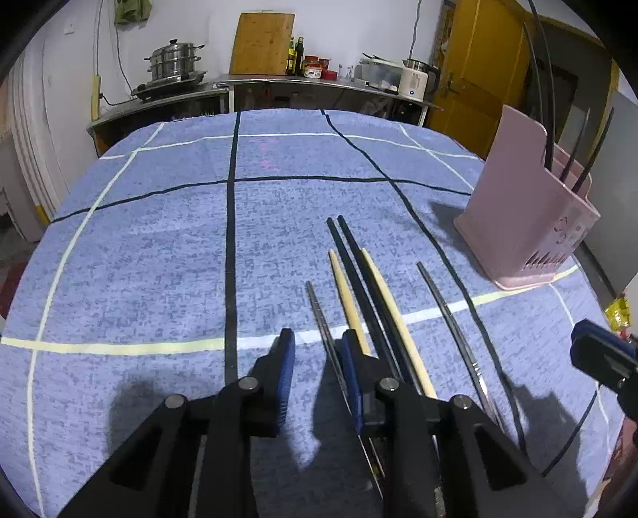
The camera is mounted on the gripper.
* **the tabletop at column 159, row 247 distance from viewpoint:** 6.0 inches
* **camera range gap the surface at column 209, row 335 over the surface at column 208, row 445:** 2.8 inches
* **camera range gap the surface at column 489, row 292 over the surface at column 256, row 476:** 3.4 inches
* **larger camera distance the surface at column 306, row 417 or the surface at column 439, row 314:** the surface at column 439, row 314
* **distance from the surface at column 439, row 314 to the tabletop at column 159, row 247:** 7.9 inches
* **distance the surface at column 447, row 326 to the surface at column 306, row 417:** 4.1 inches
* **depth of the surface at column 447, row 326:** 5.5 inches
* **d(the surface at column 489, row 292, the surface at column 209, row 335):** 8.0 inches
